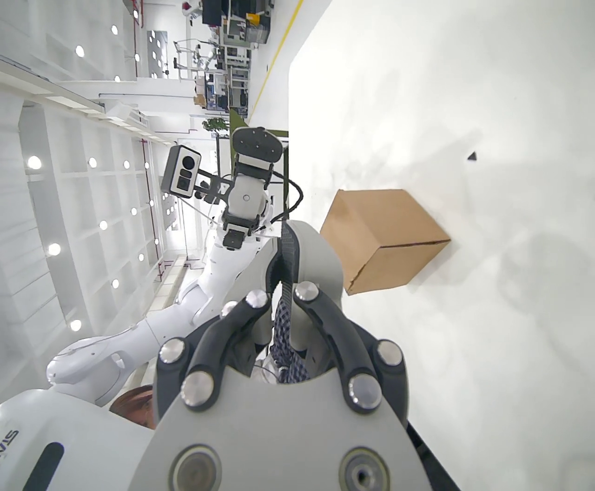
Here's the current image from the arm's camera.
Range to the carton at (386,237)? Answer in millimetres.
approx. 188 mm
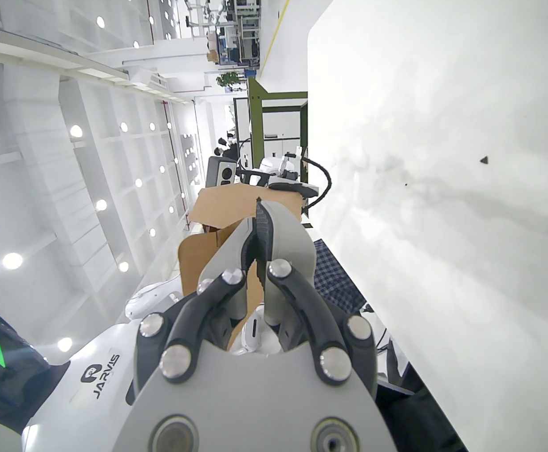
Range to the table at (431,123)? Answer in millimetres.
approx. 237 mm
